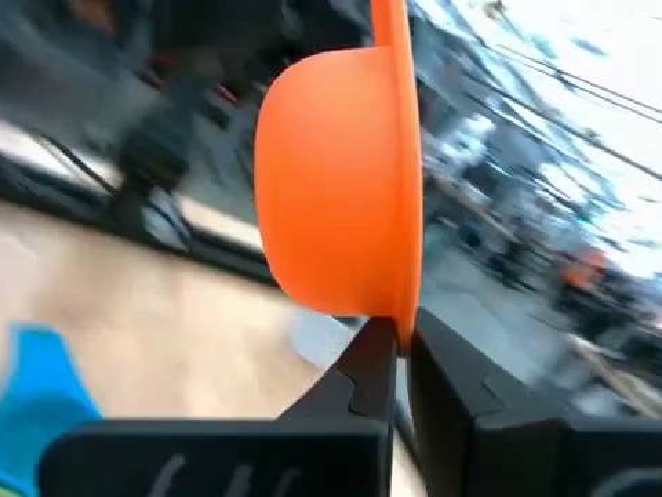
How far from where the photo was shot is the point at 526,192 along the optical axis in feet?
14.146

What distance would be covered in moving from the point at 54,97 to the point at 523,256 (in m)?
4.039

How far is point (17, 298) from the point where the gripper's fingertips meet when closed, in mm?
423

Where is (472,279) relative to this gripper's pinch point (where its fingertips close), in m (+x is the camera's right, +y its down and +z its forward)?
(1.465, 0.307, 4.484)

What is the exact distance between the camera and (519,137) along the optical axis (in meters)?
4.283

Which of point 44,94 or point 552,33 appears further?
point 552,33

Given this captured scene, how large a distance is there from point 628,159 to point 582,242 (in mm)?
831

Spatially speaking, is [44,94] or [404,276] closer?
[404,276]

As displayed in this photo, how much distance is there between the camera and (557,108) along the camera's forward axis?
4126 millimetres

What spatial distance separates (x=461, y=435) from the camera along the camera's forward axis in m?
0.059

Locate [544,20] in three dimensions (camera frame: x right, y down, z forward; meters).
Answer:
(2.001, -2.141, 4.073)

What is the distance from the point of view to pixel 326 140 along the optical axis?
3.80 inches

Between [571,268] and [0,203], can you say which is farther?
[571,268]

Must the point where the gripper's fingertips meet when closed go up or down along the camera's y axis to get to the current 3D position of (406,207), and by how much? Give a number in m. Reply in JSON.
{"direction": "up", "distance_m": 0.027}

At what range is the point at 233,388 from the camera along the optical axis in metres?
0.482

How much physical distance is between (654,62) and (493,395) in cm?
479.8

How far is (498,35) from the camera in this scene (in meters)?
4.268

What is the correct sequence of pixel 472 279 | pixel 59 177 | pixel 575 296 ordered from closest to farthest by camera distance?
pixel 59 177, pixel 575 296, pixel 472 279

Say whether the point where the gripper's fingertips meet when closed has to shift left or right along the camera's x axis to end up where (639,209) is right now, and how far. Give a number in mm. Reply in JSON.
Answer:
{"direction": "right", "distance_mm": 2756}

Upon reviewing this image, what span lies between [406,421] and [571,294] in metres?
4.224

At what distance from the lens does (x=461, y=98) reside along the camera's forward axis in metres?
4.477

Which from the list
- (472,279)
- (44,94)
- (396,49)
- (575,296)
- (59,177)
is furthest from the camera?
(472,279)

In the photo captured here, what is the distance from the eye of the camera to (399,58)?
0.302 ft

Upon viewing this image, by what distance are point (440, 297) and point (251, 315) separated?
3649mm

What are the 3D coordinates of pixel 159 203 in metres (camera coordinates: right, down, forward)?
(-0.223, -0.058, 0.590)

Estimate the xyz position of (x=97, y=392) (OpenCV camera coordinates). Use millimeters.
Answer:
(-197, 122, 380)

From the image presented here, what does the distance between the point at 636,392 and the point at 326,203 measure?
264.1 centimetres
